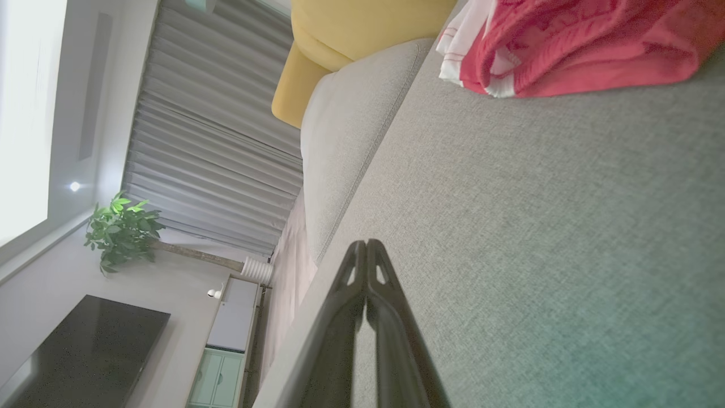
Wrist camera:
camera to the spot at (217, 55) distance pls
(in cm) 298.9 centimetres.
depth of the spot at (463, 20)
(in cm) 19.8 centimetres.
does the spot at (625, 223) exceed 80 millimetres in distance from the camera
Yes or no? Yes.
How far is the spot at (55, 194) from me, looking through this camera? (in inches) 105.6 inches.
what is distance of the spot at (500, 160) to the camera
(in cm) 16.6 centimetres.
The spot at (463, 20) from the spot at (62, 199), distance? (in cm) 414.6 centimetres.
